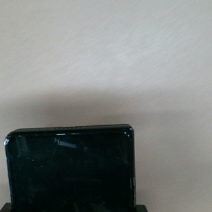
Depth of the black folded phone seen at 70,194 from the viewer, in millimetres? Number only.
128
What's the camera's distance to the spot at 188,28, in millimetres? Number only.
183
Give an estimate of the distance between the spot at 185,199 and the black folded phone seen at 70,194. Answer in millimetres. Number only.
111
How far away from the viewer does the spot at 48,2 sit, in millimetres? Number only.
178
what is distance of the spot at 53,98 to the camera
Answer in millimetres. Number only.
184
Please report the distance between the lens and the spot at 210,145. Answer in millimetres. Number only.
192
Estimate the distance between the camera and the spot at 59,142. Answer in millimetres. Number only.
127
